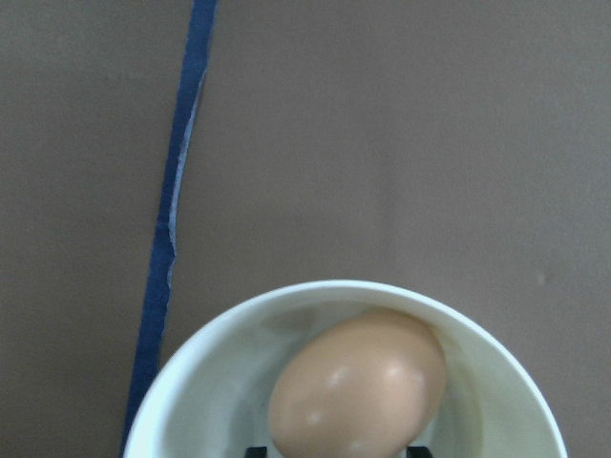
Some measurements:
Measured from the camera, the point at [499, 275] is 7 inches away.
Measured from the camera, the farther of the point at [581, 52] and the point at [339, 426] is the point at [581, 52].
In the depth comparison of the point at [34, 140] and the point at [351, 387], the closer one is the point at [351, 387].
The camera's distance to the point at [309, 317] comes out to 6 inches.
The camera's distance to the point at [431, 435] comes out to 6 inches.
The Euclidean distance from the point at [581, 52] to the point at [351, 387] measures 6 inches.
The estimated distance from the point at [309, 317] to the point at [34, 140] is 5 inches.
